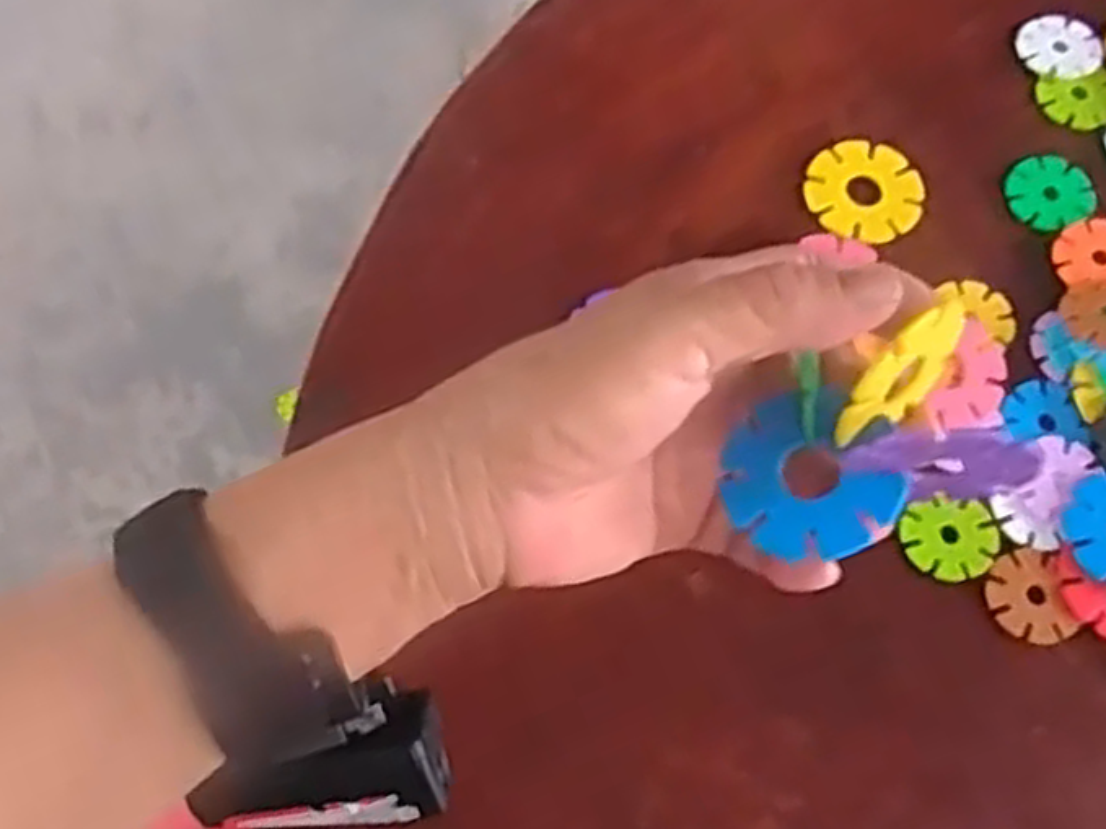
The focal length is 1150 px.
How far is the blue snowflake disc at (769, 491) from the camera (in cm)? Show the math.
Opposite edges: (731, 429), (876, 542)
Real span ≈ 4.5 cm
Span in pixels = √((876 - 731)² + (542 - 429)²) = 184 px
Depth = focal length × real span / span in pixels = 1150 × 4.5 / 184 = 28.1 cm
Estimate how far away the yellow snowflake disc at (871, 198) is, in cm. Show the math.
Opposite edges: (801, 190), (925, 190)
Real span ≈ 4.7 cm
Span in pixels = 925 - 801 = 124 px
Depth = focal length × real span / span in pixels = 1150 × 4.7 / 124 = 43.6 cm
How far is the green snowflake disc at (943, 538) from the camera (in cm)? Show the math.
Opposite edges: (896, 538), (1002, 538)
Real span ≈ 3.6 cm
Span in pixels = 1002 - 896 = 106 px
Depth = focal length × real span / span in pixels = 1150 × 3.6 / 106 = 39.1 cm
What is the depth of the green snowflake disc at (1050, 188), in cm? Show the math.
Opposite edges: (1003, 195), (1097, 195)
Real span ≈ 3.6 cm
Span in pixels = 1097 - 1003 = 94 px
Depth = focal length × real span / span in pixels = 1150 × 3.6 / 94 = 44.0 cm
